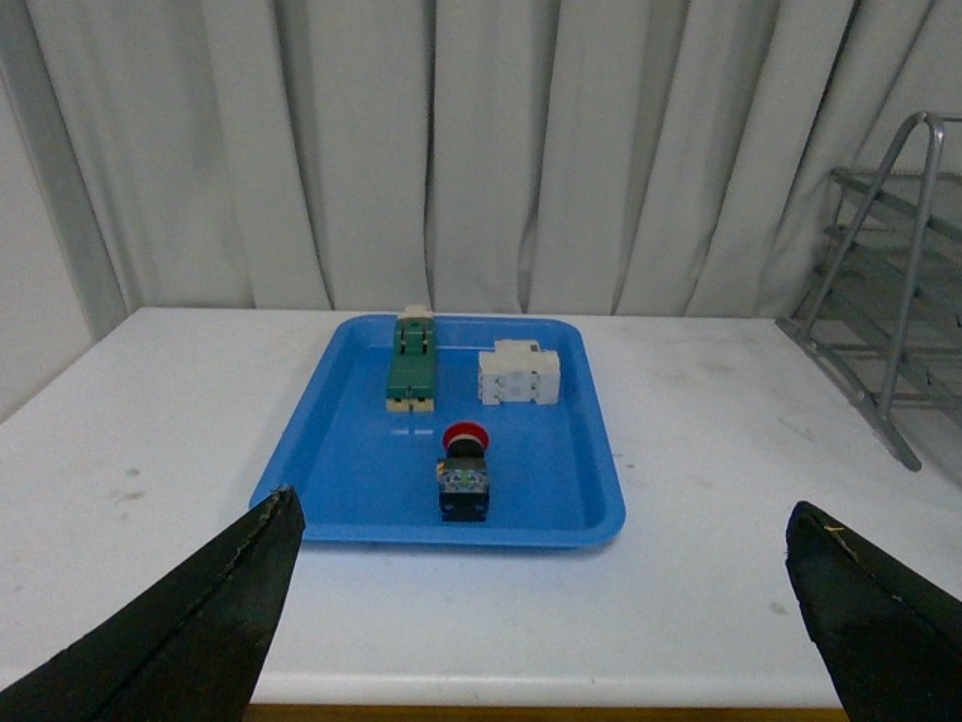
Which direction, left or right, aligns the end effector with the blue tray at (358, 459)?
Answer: Left.
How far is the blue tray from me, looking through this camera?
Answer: About 52.0 centimeters.
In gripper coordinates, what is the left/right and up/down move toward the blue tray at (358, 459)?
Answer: Left: 11.4 centimeters, down: 25.8 centimeters.
